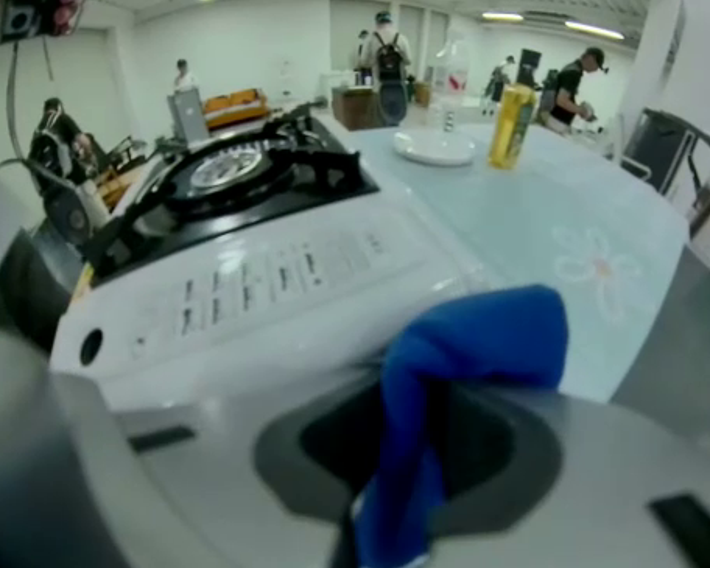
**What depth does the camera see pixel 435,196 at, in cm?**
27.5 centimetres

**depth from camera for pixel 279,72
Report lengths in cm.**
385.5 centimetres

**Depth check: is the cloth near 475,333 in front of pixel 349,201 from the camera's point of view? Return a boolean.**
True

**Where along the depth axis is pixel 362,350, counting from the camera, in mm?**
94 millimetres

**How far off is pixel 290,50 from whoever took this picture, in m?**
3.570 metres

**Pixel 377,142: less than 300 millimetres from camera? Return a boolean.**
False

